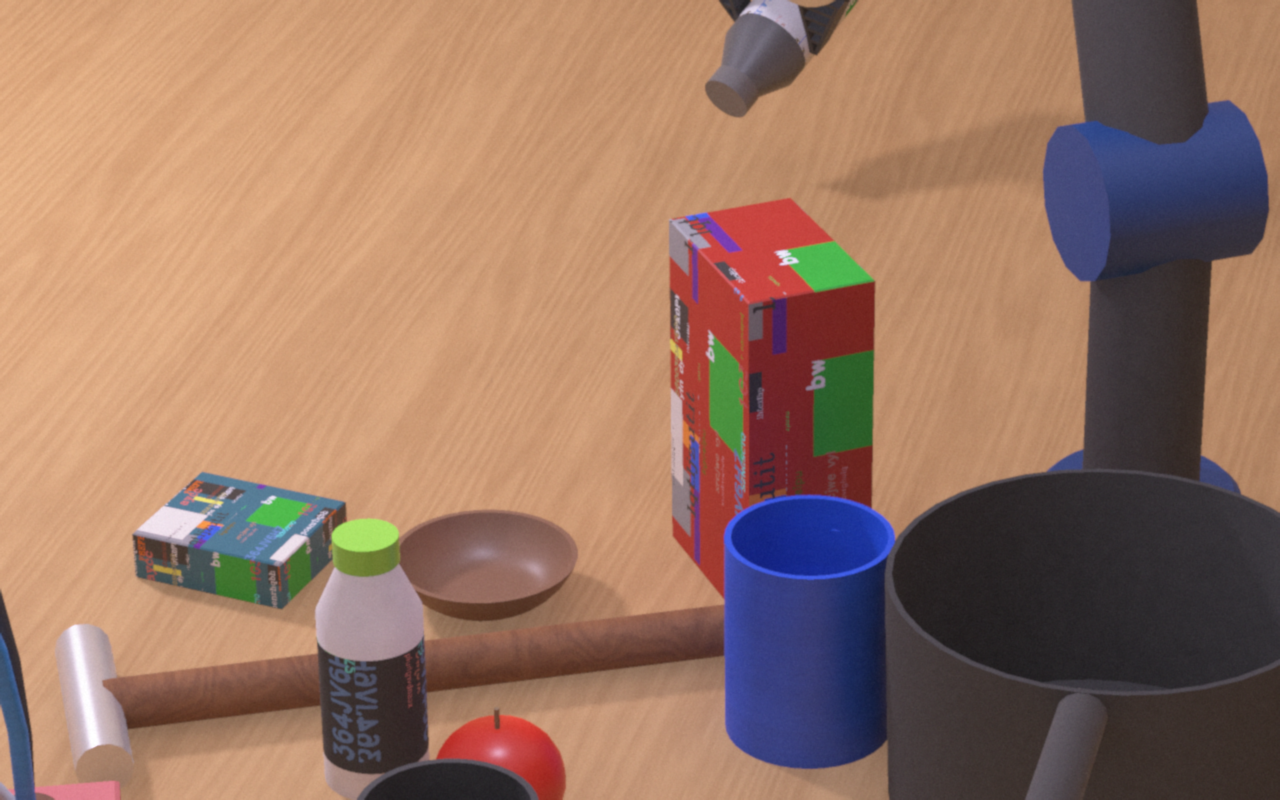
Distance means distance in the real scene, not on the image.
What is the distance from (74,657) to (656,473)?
355mm

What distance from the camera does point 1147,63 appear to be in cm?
193.1

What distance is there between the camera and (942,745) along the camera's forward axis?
177.4 centimetres

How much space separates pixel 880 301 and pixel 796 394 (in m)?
0.381

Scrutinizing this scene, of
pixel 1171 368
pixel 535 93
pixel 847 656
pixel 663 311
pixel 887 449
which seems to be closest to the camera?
pixel 847 656

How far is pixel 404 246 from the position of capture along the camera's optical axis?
2.386m

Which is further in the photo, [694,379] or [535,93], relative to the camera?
[535,93]

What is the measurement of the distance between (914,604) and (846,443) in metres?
0.125

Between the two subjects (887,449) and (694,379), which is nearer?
(694,379)

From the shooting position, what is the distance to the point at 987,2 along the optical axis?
2.709 metres

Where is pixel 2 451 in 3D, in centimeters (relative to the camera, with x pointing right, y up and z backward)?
(-33.9, -2.7, -216.7)

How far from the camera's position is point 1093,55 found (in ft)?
6.375

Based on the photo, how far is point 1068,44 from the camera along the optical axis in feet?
8.673

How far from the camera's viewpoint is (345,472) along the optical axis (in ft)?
7.025

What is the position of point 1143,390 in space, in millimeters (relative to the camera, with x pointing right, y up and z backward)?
(246, 5, -1987)

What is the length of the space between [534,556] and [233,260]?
0.412m

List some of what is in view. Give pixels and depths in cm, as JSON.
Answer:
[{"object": "box", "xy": [238, 540], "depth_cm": 202.5}, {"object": "bottle", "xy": [760, 55], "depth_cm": 240.9}]

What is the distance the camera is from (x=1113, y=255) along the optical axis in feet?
6.345
